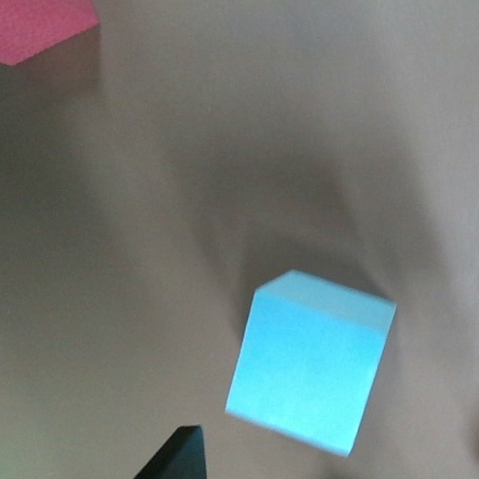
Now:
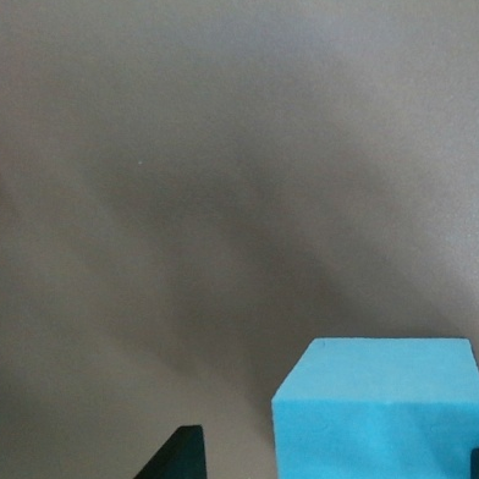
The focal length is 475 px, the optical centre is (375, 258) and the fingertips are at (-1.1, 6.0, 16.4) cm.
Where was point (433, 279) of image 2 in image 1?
[381, 255]
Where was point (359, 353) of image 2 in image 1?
[319, 288]
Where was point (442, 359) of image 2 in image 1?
[372, 308]
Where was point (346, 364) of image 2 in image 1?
[307, 291]
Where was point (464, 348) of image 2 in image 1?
[387, 307]
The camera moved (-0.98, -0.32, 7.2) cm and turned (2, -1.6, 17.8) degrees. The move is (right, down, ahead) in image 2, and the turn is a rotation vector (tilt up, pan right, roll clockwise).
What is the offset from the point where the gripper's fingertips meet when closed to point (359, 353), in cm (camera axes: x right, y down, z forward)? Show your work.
Match in image 1: (319, 288)
Lens distortion: small
With the camera's turn undone = (319, 288) rotated by (-2, 1.6, -17.8) degrees = (346, 318)
Parallax in y = 318 - 353 = -35 px
Pixels from centre = 318 - 258 = 60 px
Depth = (focal length · move down - pixels from centre · move ahead) / parallax = (475 · (-0.32) - 60 · 7.2) / (-35) = (-152 - 432) / (-35) = -584 / (-35) = 16.7 cm
Right of the camera = (x - centre x) · depth / focal length = (359 - 375) · 16.7 / 475 = -0.6 cm
Down from the camera = (y - centre y) · depth / focal length = (353 - 258) · 16.7 / 475 = 3.3 cm
Offset = (right, down, depth) - fingertips = (-0.6, 3.3, 16.7) - (-1.1, 6.0, 16.4) = (0.5, -2.7, 0.3) cm
Would closing now pinch that exact spot? no
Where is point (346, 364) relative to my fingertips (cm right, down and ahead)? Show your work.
Match in image 1: (307, 291)
Lens distortion: small
With the camera's turn undone = (307, 291) rotated by (-2, 1.6, -17.8) degrees = (336, 325)
Parallax in y = 325 - 364 = -39 px
Pixels from centre = 325 - 258 = 67 px
Depth = (focal length · move down - pixels from centre · move ahead) / parallax = (475 · (-0.32) - 67 · 7.2) / (-39) = (-152 - 482.4) / (-39) = -634.4 / (-39) = 16.3 cm
Right of the camera = (x - centre x) · depth / focal length = (346 - 375) · 16.3 / 475 = -1.0 cm
Down from the camera = (y - centre y) · depth / focal length = (364 - 258) · 16.3 / 475 = 3.6 cm
Offset = (right, down, depth) - fingertips = (-1.0, 3.6, 16.3) - (-1.1, 6.0, 16.4) = (0.1, -2.4, -0.1) cm
Would closing now pinch that exact spot? no
